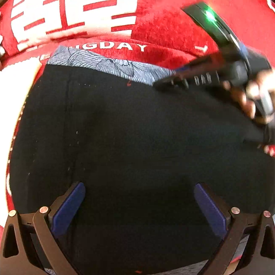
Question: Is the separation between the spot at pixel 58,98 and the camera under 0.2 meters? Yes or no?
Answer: yes

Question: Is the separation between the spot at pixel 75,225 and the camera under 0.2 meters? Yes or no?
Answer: yes

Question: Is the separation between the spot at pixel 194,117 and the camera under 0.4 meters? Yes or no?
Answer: yes

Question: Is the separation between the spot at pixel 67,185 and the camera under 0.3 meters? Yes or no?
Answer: yes

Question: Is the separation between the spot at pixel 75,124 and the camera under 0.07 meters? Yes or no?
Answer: no

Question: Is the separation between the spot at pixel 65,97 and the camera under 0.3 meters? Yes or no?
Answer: yes

